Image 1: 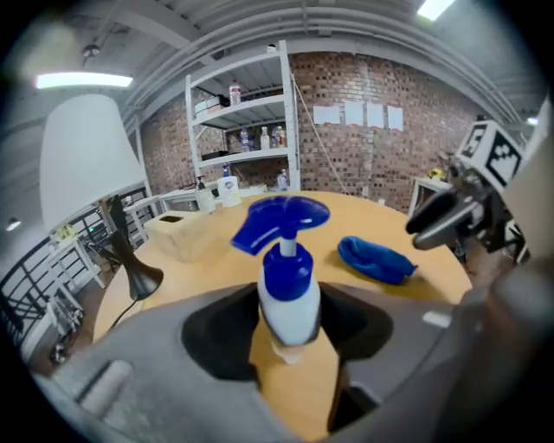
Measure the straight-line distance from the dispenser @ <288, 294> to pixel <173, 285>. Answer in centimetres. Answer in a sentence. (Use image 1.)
Taking depth into account, the dispenser @ <288, 294> and pixel <173, 285> are 26.9 centimetres apart.
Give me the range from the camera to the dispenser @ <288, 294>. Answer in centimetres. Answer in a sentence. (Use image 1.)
The distance from the camera to the dispenser @ <288, 294> comes out to 6.6 centimetres.
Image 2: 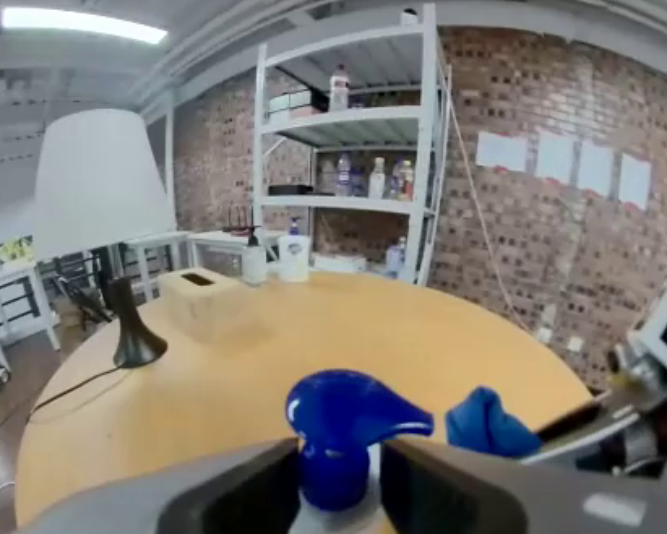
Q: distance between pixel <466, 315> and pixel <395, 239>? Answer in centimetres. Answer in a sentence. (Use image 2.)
Taking depth into account, pixel <466, 315> and pixel <395, 239> are 115.9 centimetres apart.
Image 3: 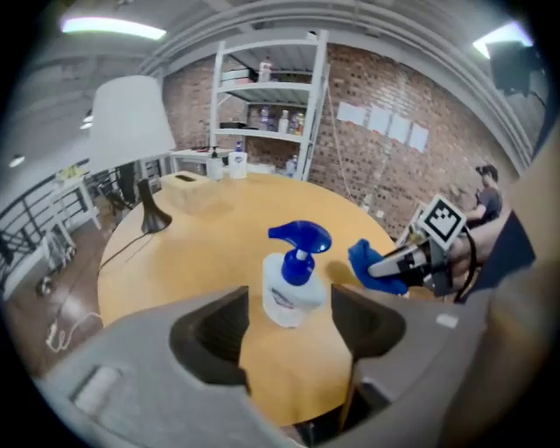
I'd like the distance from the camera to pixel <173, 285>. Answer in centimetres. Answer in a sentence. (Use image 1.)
The range from the camera to pixel <173, 285> is 19.5 centimetres.
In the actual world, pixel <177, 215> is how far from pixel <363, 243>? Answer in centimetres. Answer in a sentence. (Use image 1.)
A straight line from pixel <177, 215> to pixel <363, 243> would be 45.8 centimetres long.
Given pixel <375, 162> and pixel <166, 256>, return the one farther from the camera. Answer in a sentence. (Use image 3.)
Of the pair pixel <375, 162> and pixel <166, 256>, the one farther out is pixel <375, 162>.
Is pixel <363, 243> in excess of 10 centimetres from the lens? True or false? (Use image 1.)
true
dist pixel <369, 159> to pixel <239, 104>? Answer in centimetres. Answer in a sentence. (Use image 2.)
The actual distance between pixel <369, 159> and pixel <239, 104> is close to 150.3 centimetres.
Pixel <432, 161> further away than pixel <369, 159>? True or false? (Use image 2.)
false
